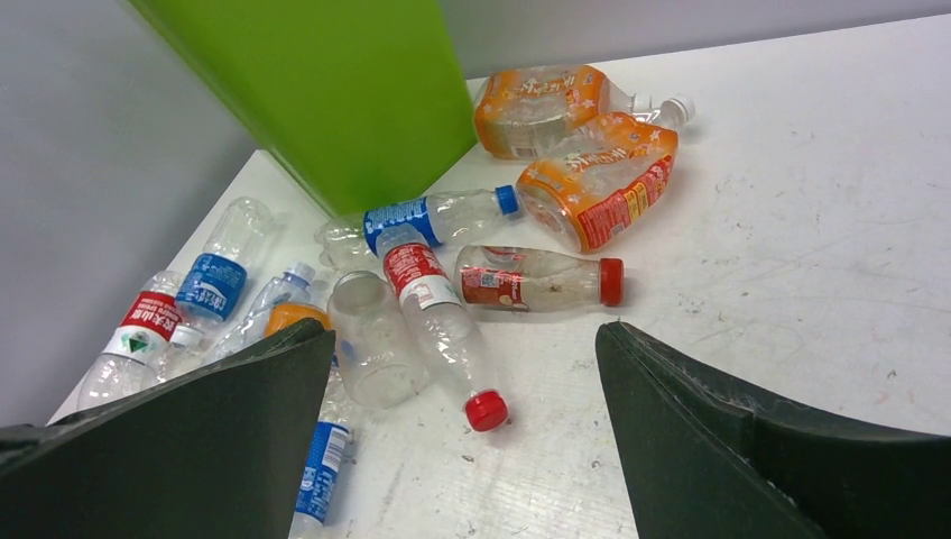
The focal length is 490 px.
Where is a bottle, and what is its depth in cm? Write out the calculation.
Position in the image: (444, 328)
Edges: (416, 339), (469, 315)
Span in pixels = sqrt((469 - 416)^2 + (339 - 315)^2) = 58 px
True span: about 5.0 cm
Distance = focal length * true span / span in pixels = 490 * 5.0 / 58 = 42.2 cm
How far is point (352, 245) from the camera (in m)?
0.55
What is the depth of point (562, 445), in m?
0.38
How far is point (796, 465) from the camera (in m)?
0.06
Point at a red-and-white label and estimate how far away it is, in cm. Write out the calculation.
Position in the image: (411, 263)
Edges: (396, 291), (442, 268)
Span in pixels = sqrt((442 - 396)^2 + (291 - 268)^2) = 51 px
True span: about 4.8 cm
Distance = focal length * true span / span in pixels = 490 * 4.8 / 51 = 46.1 cm
